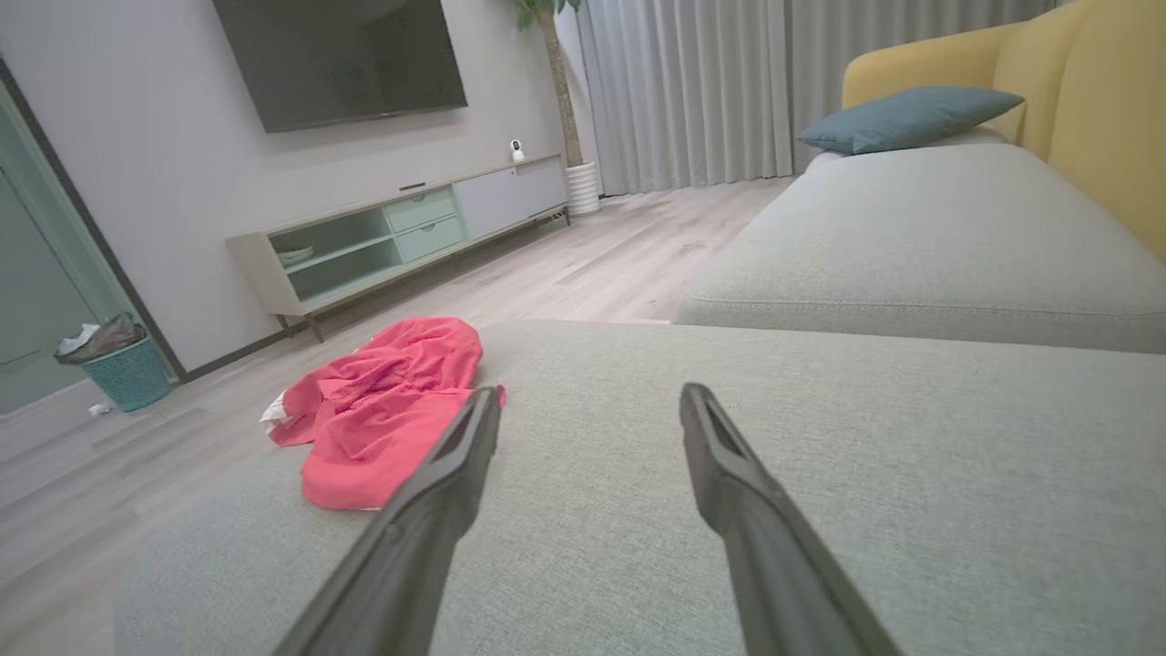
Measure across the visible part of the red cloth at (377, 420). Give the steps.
Physical size ≈ 16.4 cm
Opposite edges: (304, 463), (477, 363)
Apparent size = sqrt((477 - 304)^2 + (463 - 363)^2) = 200 px
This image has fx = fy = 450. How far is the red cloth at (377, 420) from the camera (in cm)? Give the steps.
Distance from the camera = focal length * physical size / apparent size = 450 * 16.4 / 200 = 36.9 cm
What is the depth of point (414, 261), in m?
2.296
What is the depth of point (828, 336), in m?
0.390
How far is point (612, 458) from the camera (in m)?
0.288
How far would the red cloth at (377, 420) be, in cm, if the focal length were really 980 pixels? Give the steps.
Distance from the camera = focal length * physical size / apparent size = 980 * 16.4 / 200 = 80.4 cm
